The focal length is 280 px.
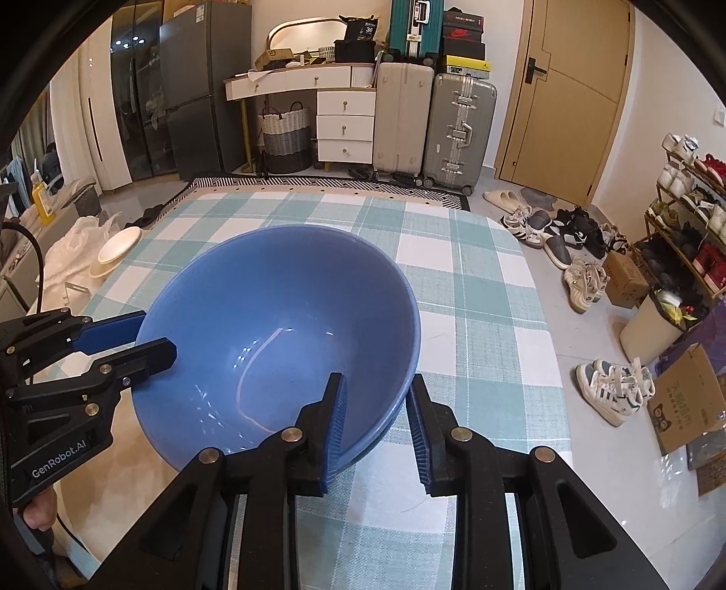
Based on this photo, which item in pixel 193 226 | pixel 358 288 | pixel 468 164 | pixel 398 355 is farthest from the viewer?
pixel 468 164

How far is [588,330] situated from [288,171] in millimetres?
2223

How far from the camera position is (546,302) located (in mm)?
1128

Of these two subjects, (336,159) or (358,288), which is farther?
(336,159)

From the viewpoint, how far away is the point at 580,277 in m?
1.106

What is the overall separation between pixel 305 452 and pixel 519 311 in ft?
1.203

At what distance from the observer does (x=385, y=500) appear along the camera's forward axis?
0.205m

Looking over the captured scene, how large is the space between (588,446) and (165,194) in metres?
3.253

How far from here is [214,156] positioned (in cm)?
174.6

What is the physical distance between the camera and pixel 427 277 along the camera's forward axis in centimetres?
39.0

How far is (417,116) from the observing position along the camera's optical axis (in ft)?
4.716

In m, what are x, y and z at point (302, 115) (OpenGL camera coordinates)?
(-0.540, 1.461, -1.613)

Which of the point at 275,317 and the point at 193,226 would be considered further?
the point at 193,226

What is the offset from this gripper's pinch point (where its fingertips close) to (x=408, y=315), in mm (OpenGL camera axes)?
(16, 36, -16)

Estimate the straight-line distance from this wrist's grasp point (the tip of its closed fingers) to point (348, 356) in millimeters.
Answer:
68

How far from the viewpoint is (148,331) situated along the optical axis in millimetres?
146

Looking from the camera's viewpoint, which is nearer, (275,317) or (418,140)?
(275,317)

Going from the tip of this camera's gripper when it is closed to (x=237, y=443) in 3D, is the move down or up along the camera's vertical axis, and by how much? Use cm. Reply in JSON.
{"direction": "down", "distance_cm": 4.9}

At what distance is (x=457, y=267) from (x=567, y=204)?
2506 millimetres

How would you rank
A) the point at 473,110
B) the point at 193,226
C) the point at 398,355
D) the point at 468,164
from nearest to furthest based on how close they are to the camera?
the point at 398,355 → the point at 193,226 → the point at 473,110 → the point at 468,164

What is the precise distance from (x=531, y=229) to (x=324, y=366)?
1596mm

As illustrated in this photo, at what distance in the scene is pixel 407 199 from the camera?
5.245ft

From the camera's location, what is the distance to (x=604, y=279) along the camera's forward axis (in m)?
1.074

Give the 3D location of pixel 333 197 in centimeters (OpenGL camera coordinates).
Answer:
(-8.6, 24.0, -53.1)

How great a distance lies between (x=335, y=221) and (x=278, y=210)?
0.410 ft

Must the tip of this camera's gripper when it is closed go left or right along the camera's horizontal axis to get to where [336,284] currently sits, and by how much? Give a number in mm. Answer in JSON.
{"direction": "left", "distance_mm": 29}

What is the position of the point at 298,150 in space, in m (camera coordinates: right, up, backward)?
(-0.591, 1.252, -1.798)
